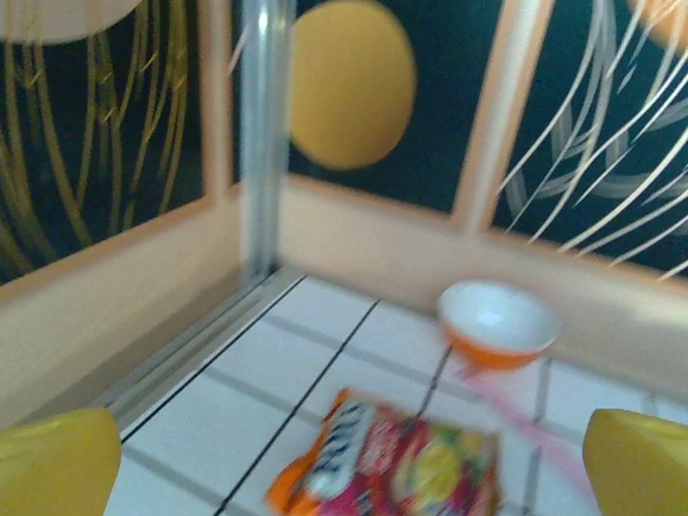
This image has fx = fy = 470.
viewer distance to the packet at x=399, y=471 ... 325 mm.
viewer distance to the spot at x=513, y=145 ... 474 mm.
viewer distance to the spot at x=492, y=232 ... 516 mm.
